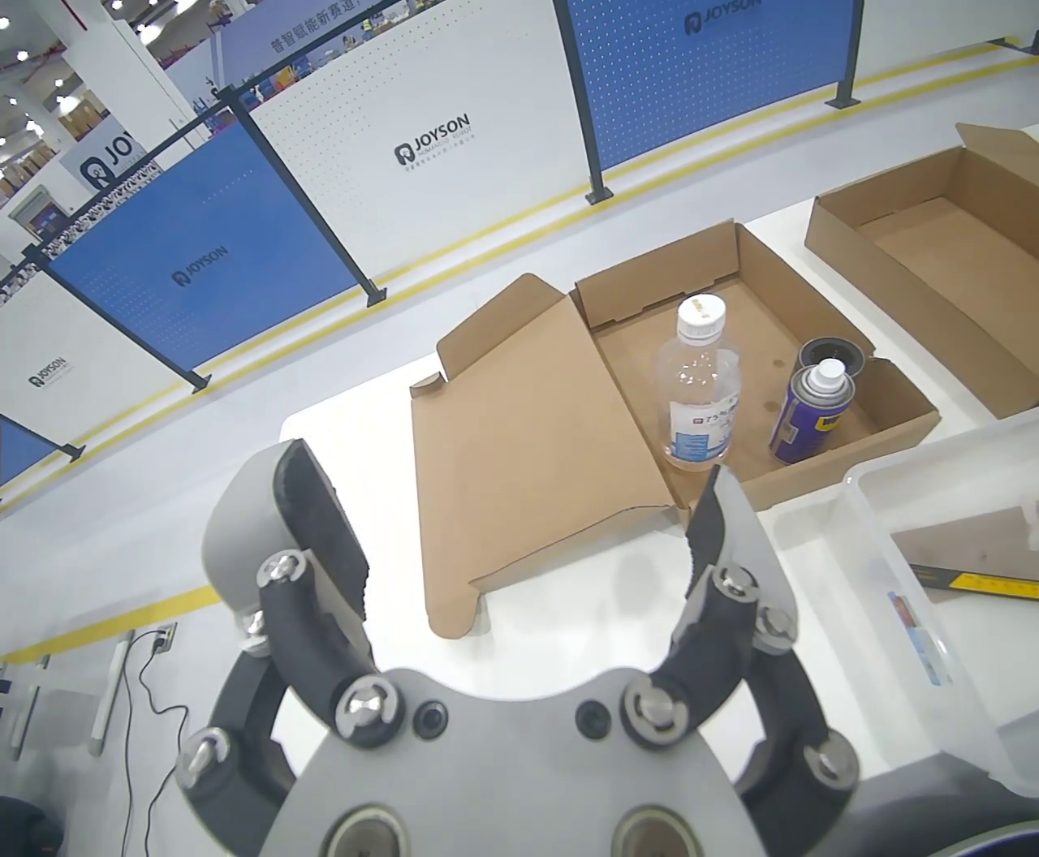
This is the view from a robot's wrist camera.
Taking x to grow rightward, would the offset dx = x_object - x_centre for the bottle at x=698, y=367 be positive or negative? Positive.
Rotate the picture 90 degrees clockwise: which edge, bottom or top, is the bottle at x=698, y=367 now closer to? Bottom.
